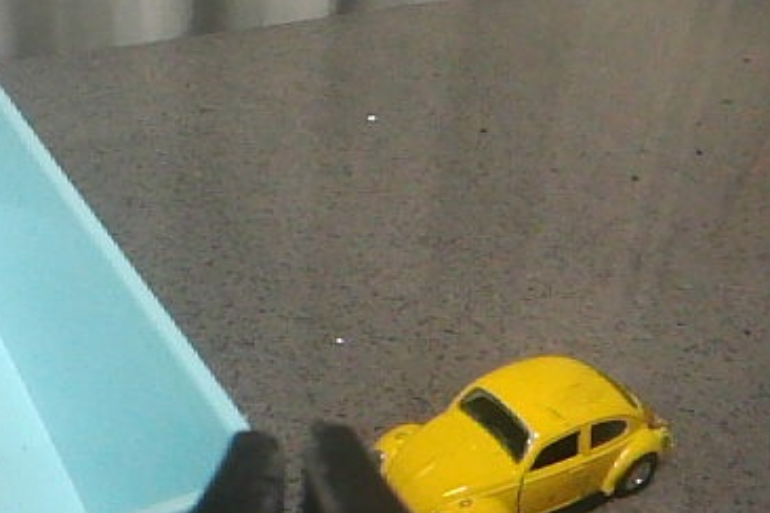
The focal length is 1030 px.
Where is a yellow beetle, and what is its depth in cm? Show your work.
Location: (545, 436)
Edges: (490, 373), (552, 509)
Apparent size = sqrt((552 - 490)**2 + (509 - 373)**2) = 149 px
Real size ~ 4.7 cm
Depth = focal length * real size / apparent size = 1030 * 4.7 / 149 = 32.5 cm
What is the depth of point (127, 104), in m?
0.592
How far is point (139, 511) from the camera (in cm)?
19.6
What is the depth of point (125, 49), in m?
0.664
